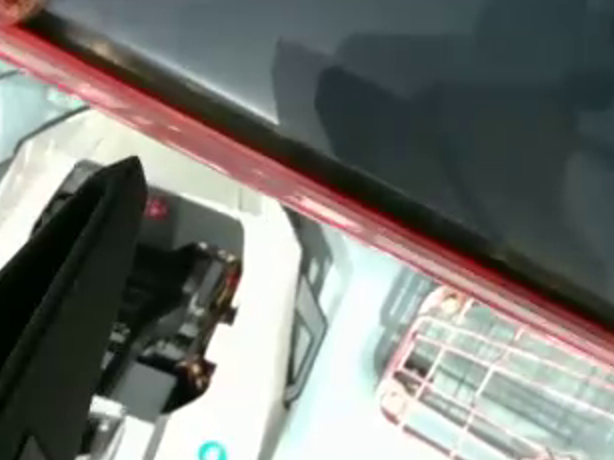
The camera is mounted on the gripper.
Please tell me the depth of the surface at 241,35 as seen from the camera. Roughly 22.7 cm
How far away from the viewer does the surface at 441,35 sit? Roughly 21.5 cm
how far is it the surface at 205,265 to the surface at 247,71 Roughly 79.9 cm
